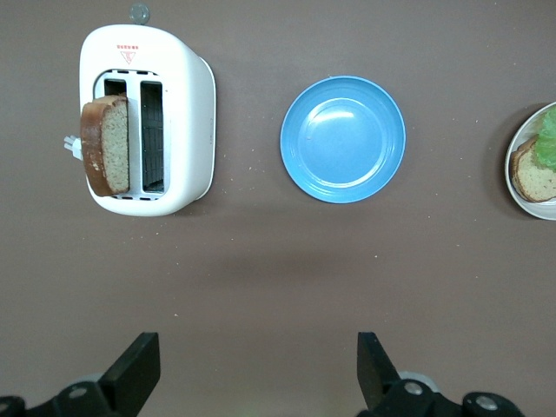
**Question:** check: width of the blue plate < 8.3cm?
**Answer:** no

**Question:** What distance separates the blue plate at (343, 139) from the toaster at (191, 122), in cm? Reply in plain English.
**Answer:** As the crow flies, the blue plate to the toaster is 25.3cm.

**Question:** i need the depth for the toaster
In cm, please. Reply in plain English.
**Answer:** Looking through the camera, the toaster is about 40.4cm away.

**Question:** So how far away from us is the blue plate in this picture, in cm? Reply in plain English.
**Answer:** The camera is separated from the blue plate by 54.6cm.

